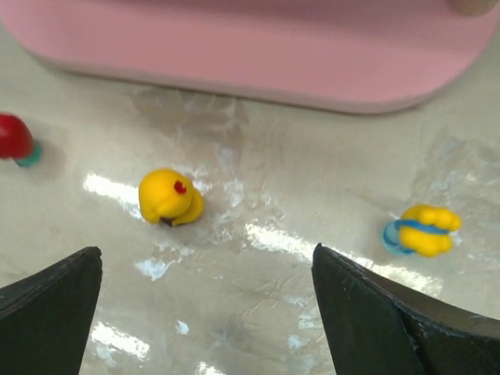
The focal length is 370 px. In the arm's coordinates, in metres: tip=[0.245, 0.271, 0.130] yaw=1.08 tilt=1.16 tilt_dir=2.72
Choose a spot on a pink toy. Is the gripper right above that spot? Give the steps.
Pink toy: at (366, 47)
Spot straight below the gripper: (232, 280)
Offset right in the image ≈ 0.098 m
Offset up in the image ≈ 0.156 m
Image right, in the arm's axes = (cos(yaw), sin(yaw)) = (cos(1.08), sin(1.08)) = (0.471, 0.882)
Image up, in the arm's axes = (-sin(yaw), cos(yaw)) = (-0.882, 0.471)
Move = offset right × image right + offset up × image up = 0.098 × (0.471, 0.882) + 0.156 × (-0.882, 0.471) = (-0.091, 0.160) m
Target = tip + move = (0.245, 0.271) + (-0.091, 0.160) = (0.154, 0.431) m
Length of the move = √((-0.091)² + 0.160²) = 0.184 m
Lined up (within 0.02 m)? 0.184 ≥ 0.02, so no
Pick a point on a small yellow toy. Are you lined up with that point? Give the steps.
Small yellow toy: at (171, 201)
Spot straight below the gripper: (232, 280)
Offset right in the image ≈ -0.032 m
Offset up in the image ≈ 0.043 m
Image right, in the arm's axes = (cos(yaw), sin(yaw)) = (cos(1.08), sin(1.08)) = (0.471, 0.882)
Image up, in the arm's axes = (-sin(yaw), cos(yaw)) = (-0.882, 0.471)
Move = offset right × image right + offset up × image up = -0.032 × (0.471, 0.882) + 0.043 × (-0.882, 0.471) = (-0.053, -0.008) m
Target = tip + move = (0.245, 0.271) + (-0.053, -0.008) = (0.192, 0.263) m
Length of the move = √((-0.053)² + (-0.008)²) = 0.054 m
Lined up (within 0.02 m)? 0.054 ≥ 0.02, so no
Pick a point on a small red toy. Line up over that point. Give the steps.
Small red toy: at (1, 135)
Spot straight below the gripper: (232, 280)
Offset right in the image ≈ -0.157 m
Offset up in the image ≈ 0.097 m
Image right, in the arm's axes = (cos(yaw), sin(yaw)) = (cos(1.08), sin(1.08)) = (0.471, 0.882)
Image up, in the arm's axes = (-sin(yaw), cos(yaw)) = (-0.882, 0.471)
Move = offset right × image right + offset up × image up = -0.157 × (0.471, 0.882) + 0.097 × (-0.882, 0.471) = (-0.160, -0.093) m
Target = tip + move = (0.245, 0.271) + (-0.160, -0.093) = (0.085, 0.178) m
Length of the move = √((-0.160)² + (-0.093)²) = 0.185 m
Lined up to begin with (within 0.02 m)? 0.185 ≥ 0.02, so no
